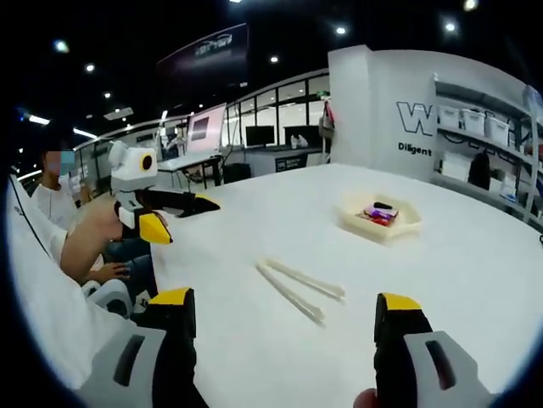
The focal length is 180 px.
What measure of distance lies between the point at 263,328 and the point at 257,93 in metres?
5.535

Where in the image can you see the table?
[476,272]

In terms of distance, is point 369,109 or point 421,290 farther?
point 369,109

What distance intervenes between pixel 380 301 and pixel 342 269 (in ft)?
0.568

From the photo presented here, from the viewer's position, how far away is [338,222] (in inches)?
15.72

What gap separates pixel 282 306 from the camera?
0.199 m

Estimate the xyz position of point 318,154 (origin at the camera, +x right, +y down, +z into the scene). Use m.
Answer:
(0.575, -0.924, 2.681)

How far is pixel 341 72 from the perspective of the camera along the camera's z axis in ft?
6.736

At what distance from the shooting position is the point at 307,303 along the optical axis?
0.201 meters

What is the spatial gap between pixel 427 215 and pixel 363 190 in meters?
0.260

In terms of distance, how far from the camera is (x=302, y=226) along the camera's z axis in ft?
1.275

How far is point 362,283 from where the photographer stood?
223 millimetres

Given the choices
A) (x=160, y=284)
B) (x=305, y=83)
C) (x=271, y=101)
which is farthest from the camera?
(x=271, y=101)

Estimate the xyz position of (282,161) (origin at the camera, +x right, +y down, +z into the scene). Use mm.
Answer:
(12, -695, 2375)

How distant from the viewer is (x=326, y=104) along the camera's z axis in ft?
7.820

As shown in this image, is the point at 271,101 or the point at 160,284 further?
the point at 271,101

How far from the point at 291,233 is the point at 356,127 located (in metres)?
2.547

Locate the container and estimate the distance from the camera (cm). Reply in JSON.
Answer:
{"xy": [382, 215], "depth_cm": 36.7}

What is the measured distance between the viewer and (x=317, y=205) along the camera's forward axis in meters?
0.498
